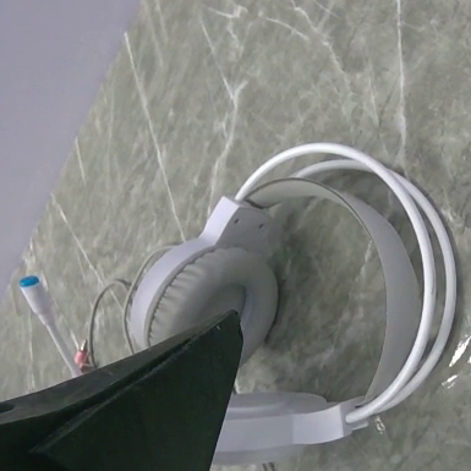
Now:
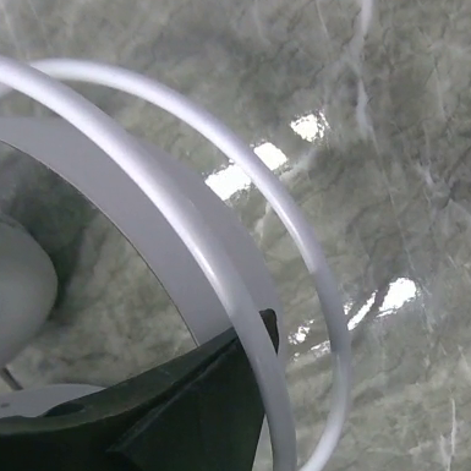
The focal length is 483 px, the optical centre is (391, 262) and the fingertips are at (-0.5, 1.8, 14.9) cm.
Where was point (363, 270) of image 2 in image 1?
[422, 288]
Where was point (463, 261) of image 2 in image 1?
out of view
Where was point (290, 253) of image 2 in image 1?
[380, 285]
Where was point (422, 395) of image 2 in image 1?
out of view
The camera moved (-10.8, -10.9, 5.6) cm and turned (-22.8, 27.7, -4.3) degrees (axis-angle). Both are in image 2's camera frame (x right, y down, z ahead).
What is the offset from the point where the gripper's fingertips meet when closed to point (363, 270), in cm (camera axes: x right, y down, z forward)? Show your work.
Match in image 1: (422, 288)
Lens distortion: small
Corrected for the turn = (422, 288) rotated by (22.8, -27.7, 4.3) degrees = (172, 70)
Parallax in y = 70 - 270 = -200 px
Pixels from centre = 70 - 262 = -192 px
Depth = (focal length * move down - pixels from centre * move ahead) / parallax = (483 * (-10.9) - (-192) * 5.6) / (-200) = (-5264.7 - (-1075.2)) / (-200) = -4189.5 / (-200) = 20.9 cm
Right of the camera = (x - centre x) * depth / focal length = (363 - 391) * 20.9 / 483 = -1.2 cm
Down from the camera = (y - centre y) * depth / focal length = (270 - 262) * 20.9 / 483 = 0.3 cm
Offset = (right, down, depth) - fingertips = (-1.2, 0.3, 20.9) - (-0.5, 1.8, 14.9) = (-0.7, -1.5, 6.0) cm
If I closed now, would that point be between the fingertips? no
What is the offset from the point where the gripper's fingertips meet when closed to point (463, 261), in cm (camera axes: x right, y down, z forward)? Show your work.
Match in image 1: out of view, so can't triangulate
Depth ≈ 20.2 cm
Right of the camera = (x - centre x) * depth / focal length = (463 - 391) * 20.2 / 483 = 3.0 cm
Down from the camera = (y - centre y) * depth / focal length = (261 - 262) * 20.2 / 483 = 0.0 cm
Offset = (right, down, depth) - fingertips = (3.0, 0.0, 20.2) - (-0.5, 1.8, 14.9) = (3.5, -1.8, 5.3) cm
If I closed now, would that point be between the fingertips? no
